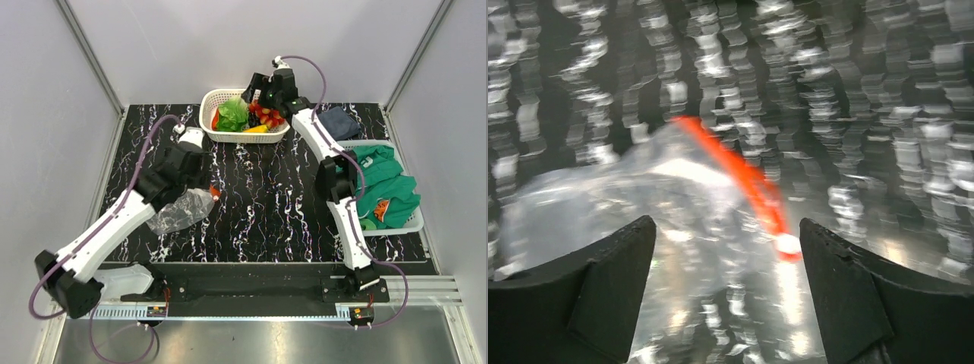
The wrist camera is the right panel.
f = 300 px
Should the hand be moved left or right to match up with the bag located at column 641, row 205?
left

what's the forward distance to the bag located at column 641, row 205 from the fingertips along the approach axis
Measure in m. Roughly is fine.
0.14 m

